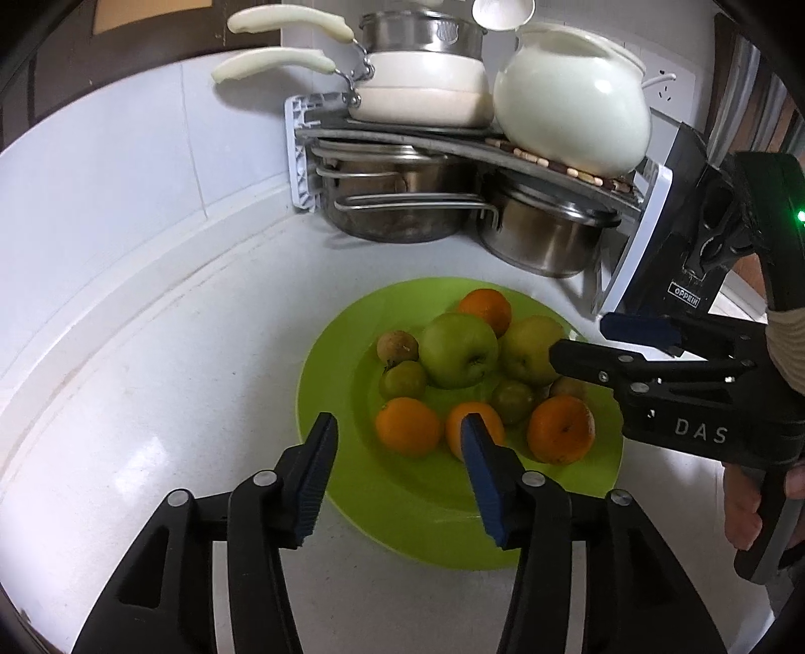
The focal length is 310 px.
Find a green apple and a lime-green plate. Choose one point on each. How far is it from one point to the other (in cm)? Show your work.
Green apple: pixel (457, 343), depth ≈ 17.7 cm
Lime-green plate: pixel (417, 507), depth ≈ 14.4 cm
Offset across the image ≈ 8.8 cm
Depth offset = 17.7 - 14.4 = 3.3 cm
Distance = √(offset across the image² + depth offset²) = √(8.8² + 3.3²) = 9.4 cm
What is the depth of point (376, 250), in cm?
33.1
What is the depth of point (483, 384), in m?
0.207
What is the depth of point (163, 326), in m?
0.238
